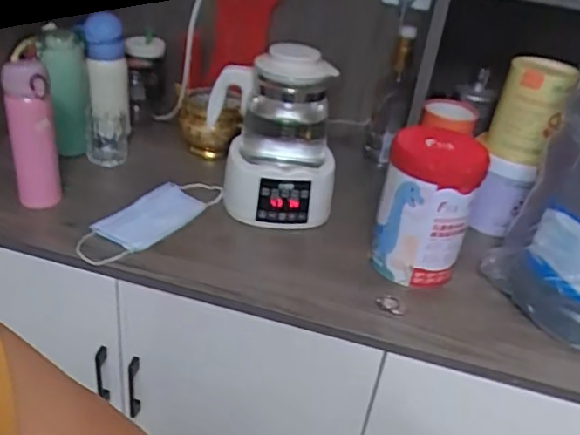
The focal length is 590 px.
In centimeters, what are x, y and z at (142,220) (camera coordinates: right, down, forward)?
(-22.6, 0.4, 90.0)

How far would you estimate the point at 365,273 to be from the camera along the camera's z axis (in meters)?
0.847

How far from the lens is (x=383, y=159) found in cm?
113.6

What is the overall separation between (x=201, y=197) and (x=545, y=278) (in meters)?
0.549

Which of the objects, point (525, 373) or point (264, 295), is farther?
point (264, 295)

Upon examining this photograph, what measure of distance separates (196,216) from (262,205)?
10.7 centimetres

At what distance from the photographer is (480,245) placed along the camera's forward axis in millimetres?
951

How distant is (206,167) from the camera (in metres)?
1.087

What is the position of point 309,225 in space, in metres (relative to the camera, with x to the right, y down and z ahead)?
(0.030, 0.012, 0.926)

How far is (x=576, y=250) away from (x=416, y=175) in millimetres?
211

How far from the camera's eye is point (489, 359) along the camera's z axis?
0.721 meters

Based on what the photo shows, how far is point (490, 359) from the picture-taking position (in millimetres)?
720

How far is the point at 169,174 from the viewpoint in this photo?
1.160 meters

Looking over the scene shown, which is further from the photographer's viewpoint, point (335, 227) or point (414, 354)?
point (335, 227)

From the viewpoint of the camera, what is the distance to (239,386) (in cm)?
85.7

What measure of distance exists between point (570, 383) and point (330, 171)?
44.3 centimetres

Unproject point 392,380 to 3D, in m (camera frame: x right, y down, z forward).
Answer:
(0.135, 0.215, 0.774)

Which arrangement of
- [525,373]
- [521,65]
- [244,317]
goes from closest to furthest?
[525,373] → [244,317] → [521,65]

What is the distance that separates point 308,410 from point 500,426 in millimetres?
260

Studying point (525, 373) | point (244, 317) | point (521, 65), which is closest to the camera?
point (525, 373)

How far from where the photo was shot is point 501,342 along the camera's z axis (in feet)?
2.490

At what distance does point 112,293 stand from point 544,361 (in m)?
0.579
